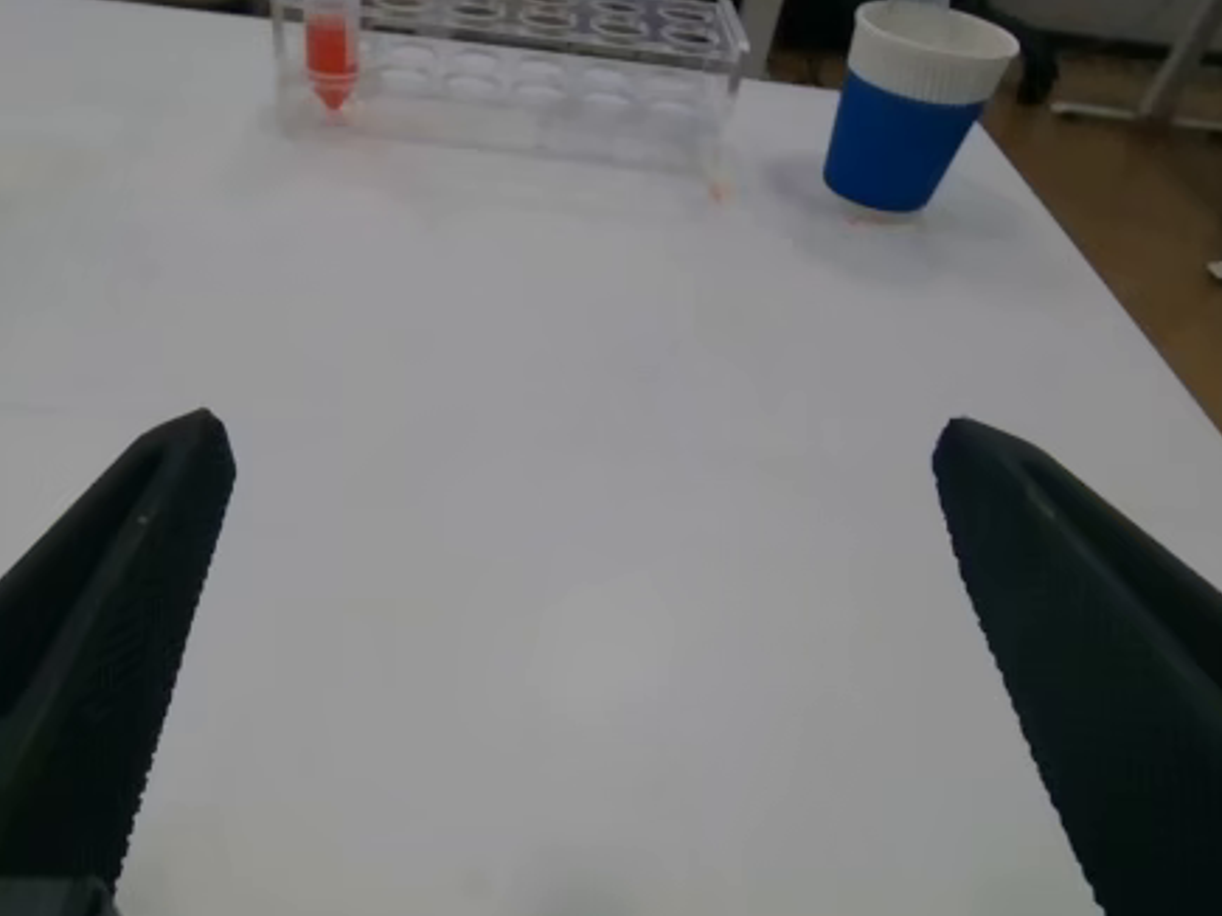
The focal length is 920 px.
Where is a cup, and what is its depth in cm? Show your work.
Pixel: (931, 54)
Edge pixels: (842, 95), (974, 123)
Span in the image = √((974 − 842)² + (123 − 95)²) = 135 px
Real span ≈ 6.5 cm
Depth = focal length × real span ÷ span in the image = 920 × 6.5 ÷ 135 = 44.3 cm
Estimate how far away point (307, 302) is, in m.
0.39
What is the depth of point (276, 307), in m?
0.38
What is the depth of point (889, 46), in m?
0.43
